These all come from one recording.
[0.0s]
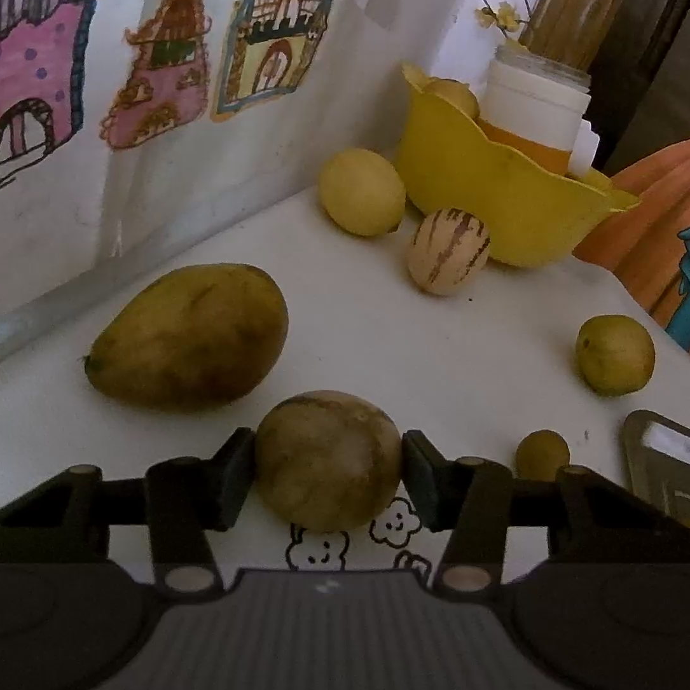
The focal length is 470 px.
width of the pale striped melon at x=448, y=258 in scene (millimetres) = 43
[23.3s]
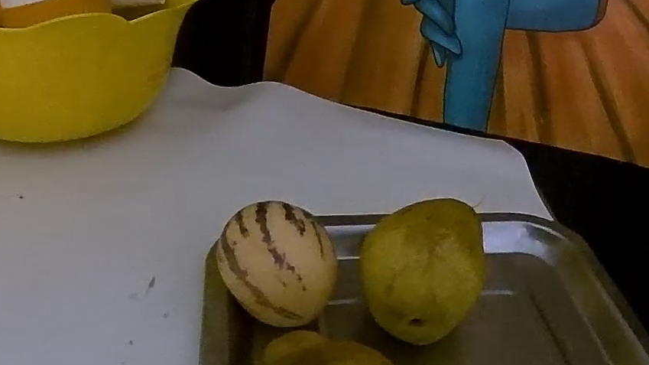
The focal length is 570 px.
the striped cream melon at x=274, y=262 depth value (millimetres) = 227
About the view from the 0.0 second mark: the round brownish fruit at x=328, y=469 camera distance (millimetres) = 138
